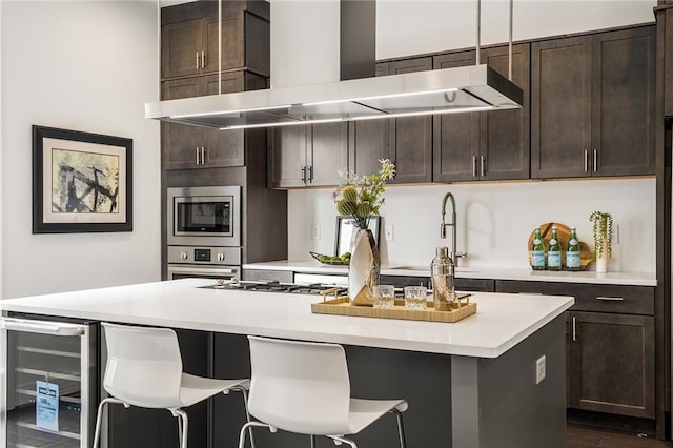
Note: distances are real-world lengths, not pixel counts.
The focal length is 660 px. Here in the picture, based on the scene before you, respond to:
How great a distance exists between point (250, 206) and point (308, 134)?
2.37 feet

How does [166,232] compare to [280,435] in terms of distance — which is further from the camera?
[166,232]

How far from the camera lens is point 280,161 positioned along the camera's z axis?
5270mm

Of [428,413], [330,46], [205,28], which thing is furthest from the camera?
[205,28]

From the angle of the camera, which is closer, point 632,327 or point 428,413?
point 428,413

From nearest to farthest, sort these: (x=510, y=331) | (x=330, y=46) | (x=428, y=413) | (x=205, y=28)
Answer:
(x=510, y=331) < (x=428, y=413) < (x=330, y=46) < (x=205, y=28)

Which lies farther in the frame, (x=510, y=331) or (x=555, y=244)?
(x=555, y=244)

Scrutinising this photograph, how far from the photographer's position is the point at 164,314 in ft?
8.38

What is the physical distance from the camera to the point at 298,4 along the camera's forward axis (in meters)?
5.28

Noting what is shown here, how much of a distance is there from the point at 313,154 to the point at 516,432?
3.15 metres

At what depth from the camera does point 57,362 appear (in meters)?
2.87

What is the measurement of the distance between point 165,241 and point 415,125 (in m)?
2.29

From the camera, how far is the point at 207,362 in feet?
10.3

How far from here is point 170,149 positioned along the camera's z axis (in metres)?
5.45

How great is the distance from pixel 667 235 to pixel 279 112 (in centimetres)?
230

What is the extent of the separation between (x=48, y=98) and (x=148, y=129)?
0.98m

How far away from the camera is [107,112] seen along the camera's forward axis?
199 inches

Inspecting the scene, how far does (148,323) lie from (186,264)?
2852mm

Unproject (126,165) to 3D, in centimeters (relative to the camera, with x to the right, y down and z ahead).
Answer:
(-164, -46, 518)

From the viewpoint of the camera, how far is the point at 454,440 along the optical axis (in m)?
2.03

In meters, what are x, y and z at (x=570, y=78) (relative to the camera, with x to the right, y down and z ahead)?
(1.49, -0.93, 4.21)

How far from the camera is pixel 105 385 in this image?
2.54 m

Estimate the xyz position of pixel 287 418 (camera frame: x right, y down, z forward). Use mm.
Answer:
(-156, 620, 2111)
